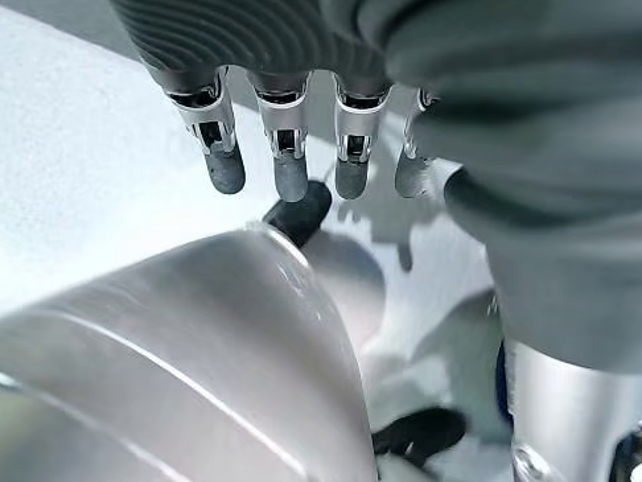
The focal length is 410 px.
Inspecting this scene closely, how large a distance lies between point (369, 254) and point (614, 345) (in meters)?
0.59

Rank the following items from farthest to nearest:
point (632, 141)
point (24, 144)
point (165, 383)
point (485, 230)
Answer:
point (24, 144), point (165, 383), point (485, 230), point (632, 141)

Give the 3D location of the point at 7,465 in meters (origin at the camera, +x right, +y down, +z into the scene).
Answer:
(-0.044, 0.032, 0.056)

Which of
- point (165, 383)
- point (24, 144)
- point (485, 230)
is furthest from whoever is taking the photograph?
point (24, 144)

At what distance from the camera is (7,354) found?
7.8 cm

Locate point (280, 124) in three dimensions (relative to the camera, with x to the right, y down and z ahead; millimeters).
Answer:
(-15, -42, 158)

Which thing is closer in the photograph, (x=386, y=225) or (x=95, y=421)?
(x=95, y=421)

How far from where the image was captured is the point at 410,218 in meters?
0.65

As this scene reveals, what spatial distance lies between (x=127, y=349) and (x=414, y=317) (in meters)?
0.59

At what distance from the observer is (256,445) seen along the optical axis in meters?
0.09

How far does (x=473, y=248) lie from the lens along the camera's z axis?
25.57 inches

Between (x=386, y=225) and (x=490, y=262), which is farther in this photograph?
(x=386, y=225)

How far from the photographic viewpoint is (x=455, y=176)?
0.07 meters

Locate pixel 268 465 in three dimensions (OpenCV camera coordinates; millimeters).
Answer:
(-11, 49, 86)

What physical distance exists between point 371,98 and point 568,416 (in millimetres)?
111

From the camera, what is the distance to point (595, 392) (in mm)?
65

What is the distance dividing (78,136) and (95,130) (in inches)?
1.04

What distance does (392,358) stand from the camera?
648 mm

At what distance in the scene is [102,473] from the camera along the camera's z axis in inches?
2.51

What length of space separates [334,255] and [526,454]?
0.57 meters

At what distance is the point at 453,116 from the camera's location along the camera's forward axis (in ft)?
0.21

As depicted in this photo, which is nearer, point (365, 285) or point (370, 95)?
point (370, 95)
